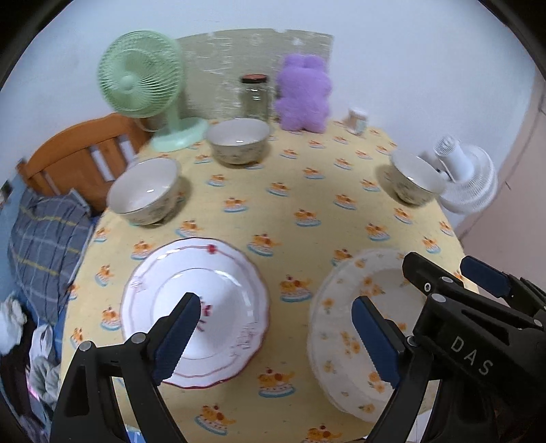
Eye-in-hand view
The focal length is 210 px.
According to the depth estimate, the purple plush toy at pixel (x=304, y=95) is 41.8 cm from the camera.
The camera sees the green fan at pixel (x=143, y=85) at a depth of 25.9 cm.
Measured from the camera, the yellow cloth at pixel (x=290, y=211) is 32.6 cm away.
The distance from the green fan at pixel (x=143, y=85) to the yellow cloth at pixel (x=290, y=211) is 37.5 cm.
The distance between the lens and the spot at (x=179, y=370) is 16.7 cm.
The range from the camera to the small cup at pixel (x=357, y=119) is 47.4 cm.
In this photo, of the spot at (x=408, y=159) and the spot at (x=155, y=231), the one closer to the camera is the spot at (x=155, y=231).
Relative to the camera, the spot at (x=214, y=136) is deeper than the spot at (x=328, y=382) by 20.8 cm.
